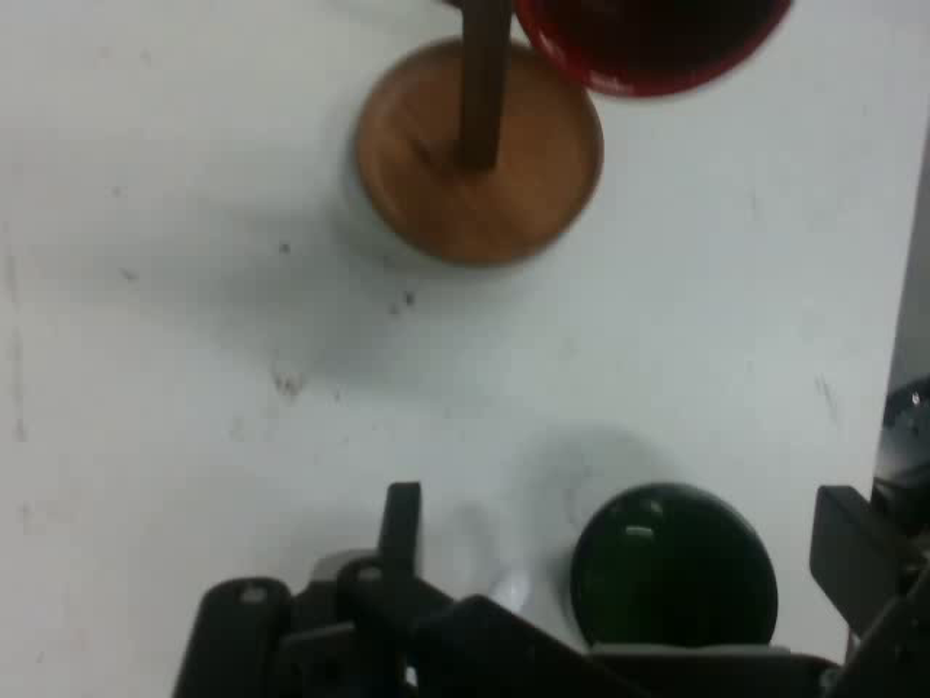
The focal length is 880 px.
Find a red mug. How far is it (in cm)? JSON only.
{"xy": [621, 47], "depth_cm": 33.4}
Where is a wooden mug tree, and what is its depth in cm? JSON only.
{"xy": [483, 146], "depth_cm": 49.7}
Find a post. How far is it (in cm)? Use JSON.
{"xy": [483, 47], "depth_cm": 40.2}
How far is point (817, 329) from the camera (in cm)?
51.8
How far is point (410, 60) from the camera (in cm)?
54.0
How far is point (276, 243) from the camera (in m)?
0.528
